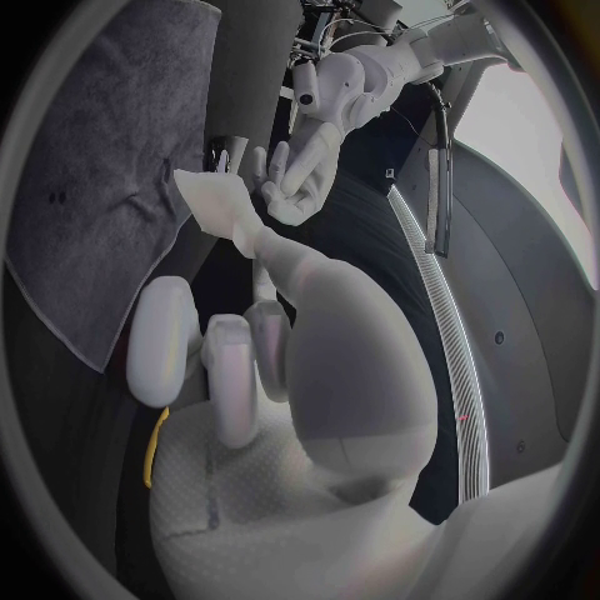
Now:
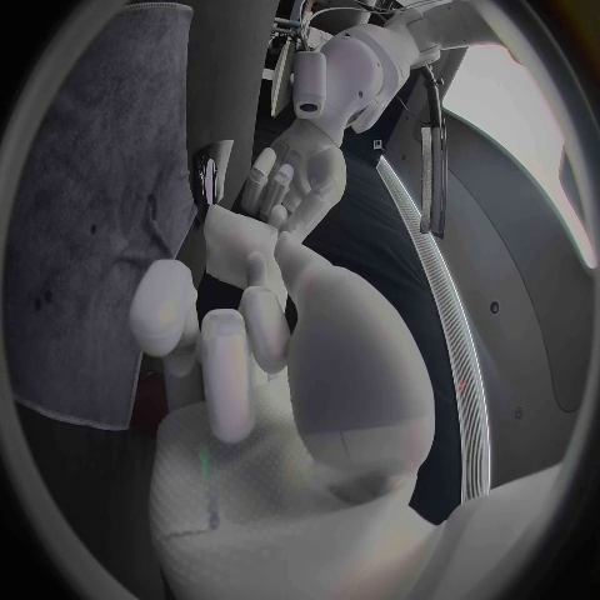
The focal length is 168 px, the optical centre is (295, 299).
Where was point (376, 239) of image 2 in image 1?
[382, 263]
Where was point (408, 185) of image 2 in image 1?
[416, 214]
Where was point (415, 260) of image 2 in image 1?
[420, 288]
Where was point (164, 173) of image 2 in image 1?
[181, 144]
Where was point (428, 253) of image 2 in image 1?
[433, 282]
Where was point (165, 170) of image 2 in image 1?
[182, 143]
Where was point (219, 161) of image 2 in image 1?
[233, 155]
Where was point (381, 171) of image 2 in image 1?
[392, 200]
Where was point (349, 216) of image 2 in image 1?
[357, 238]
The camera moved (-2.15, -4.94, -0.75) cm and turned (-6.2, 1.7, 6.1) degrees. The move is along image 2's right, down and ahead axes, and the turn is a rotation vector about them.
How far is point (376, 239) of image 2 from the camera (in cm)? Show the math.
In image 1: (382, 263)
Lens distortion: too large to triangulate
Depth: about 120.4 cm
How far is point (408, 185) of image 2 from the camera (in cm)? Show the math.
In image 1: (416, 214)
Lens distortion: too large to triangulate
Depth: about 150.8 cm
